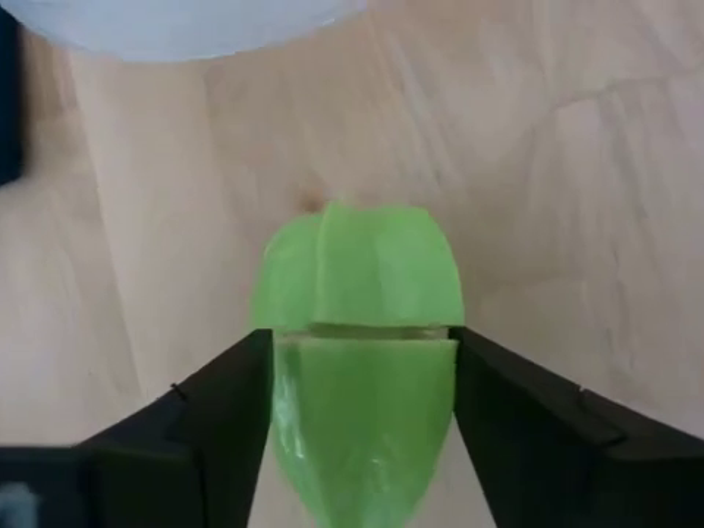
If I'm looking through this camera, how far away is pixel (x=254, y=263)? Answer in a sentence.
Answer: Along the camera's viewing axis, pixel (x=254, y=263) is 146 millimetres out.
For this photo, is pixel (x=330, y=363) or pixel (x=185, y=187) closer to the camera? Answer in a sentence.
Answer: Pixel (x=330, y=363) and pixel (x=185, y=187) differ in depth, and the closer of them is pixel (x=330, y=363).
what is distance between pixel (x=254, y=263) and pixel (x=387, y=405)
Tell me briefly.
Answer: Straight-line distance, pixel (x=254, y=263) to pixel (x=387, y=405): 66 millimetres.
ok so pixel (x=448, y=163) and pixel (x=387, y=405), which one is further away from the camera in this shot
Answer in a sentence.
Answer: Given pixel (x=448, y=163) and pixel (x=387, y=405), the farther one from the lens is pixel (x=448, y=163).
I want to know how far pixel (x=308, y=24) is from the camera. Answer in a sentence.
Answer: Looking through the camera, pixel (x=308, y=24) is about 136 millimetres away.
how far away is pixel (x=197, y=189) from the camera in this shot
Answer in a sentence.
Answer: From where the picture was taken, pixel (x=197, y=189) is about 148 millimetres away.
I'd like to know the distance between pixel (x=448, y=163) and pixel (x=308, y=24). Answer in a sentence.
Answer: Measured point to point, pixel (x=448, y=163) and pixel (x=308, y=24) are 57 millimetres apart.
